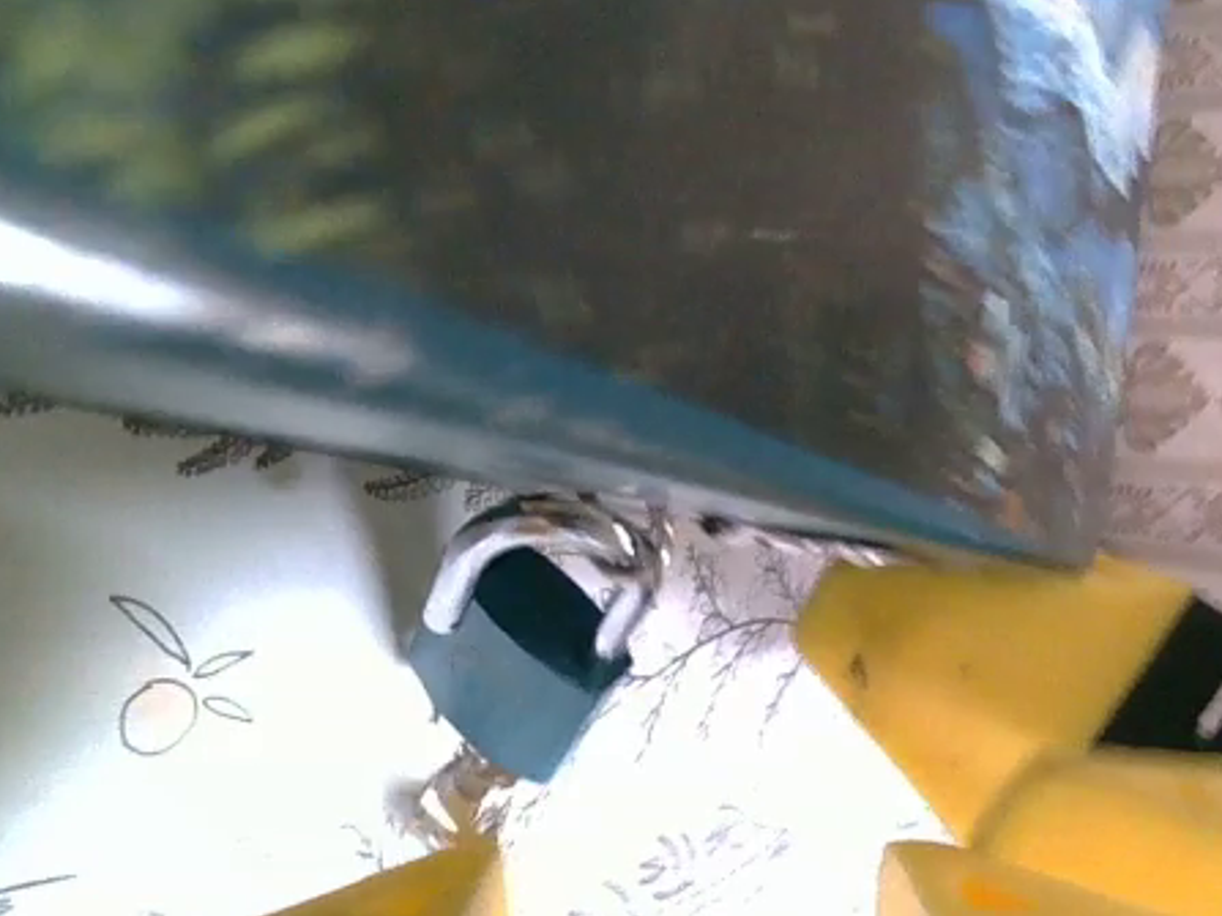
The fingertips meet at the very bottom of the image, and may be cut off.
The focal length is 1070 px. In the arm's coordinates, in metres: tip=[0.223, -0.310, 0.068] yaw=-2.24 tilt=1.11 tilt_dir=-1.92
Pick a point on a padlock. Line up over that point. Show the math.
Padlock: pixel (518, 657)
Spot straight below the gripper: (263, 776)
Offset right in the picture ~ 0.018 m
Offset up in the picture ~ 0.011 m
Picture right, in the arm's axes = (cos(yaw), sin(yaw)) = (cos(-2.24), sin(-2.24)) = (-0.620, -0.784)
Picture up, in the arm's axes = (-sin(yaw), cos(yaw)) = (0.784, -0.620)
Move = offset right * picture right + offset up * picture up = 0.018 * (-0.620, -0.784) + 0.011 * (0.784, -0.620) = (-0.003, -0.021) m
New position = tip + move = (0.223, -0.310) + (-0.003, -0.021) = (0.220, -0.331) m
Distance to move = sqrt((-0.003)**2 + (-0.021)**2) = 0.021 m
Lined up already (within 0.02 m)? 0.021 >= 0.02, so no
